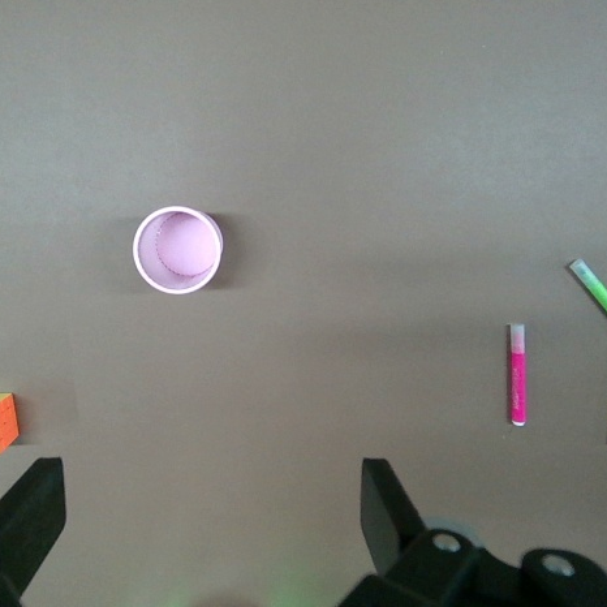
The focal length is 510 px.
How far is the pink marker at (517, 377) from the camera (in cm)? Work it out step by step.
Physical span ≈ 12.9 cm
Opposite edges: (517, 324), (518, 425)
Span in the image = √((518 - 517)² + (425 - 324)²) = 101 px
Distance from the camera = focal length · physical span / span in the image = 510 · 12.9 / 101 = 65.1 cm
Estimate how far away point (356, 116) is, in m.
0.58
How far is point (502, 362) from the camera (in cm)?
63.3
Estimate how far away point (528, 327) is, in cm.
62.4
